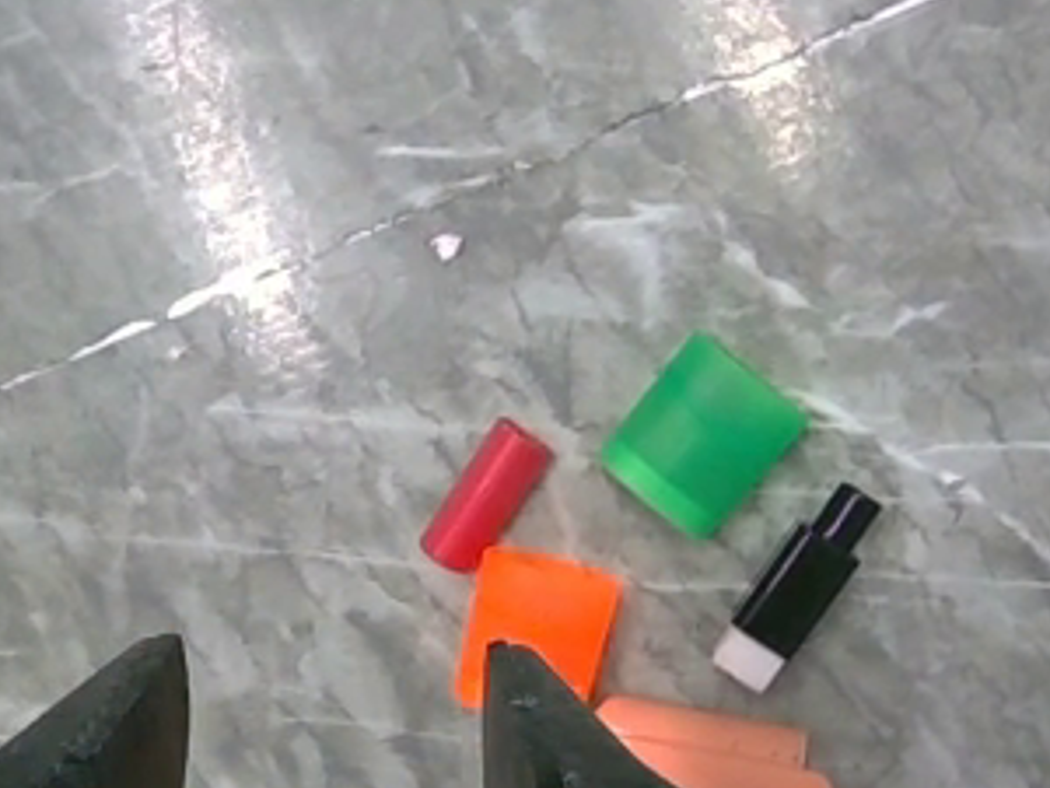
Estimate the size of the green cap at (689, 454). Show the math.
True span ≈ 3.0 cm
Endpoints: (648, 506), (754, 375)
Span in the image = √((754 − 648)² + (506 − 375)²) = 169 px
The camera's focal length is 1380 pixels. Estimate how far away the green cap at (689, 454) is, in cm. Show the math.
Depth = focal length × true span ÷ span in the image = 1380 × 3.0 ÷ 169 = 24.5 cm
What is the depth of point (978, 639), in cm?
25.6
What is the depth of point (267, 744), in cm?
29.4
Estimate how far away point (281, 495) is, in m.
0.287
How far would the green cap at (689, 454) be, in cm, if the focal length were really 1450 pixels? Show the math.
Depth = focal length × true span ÷ span in the image = 1450 × 3.0 ÷ 169 = 25.7 cm
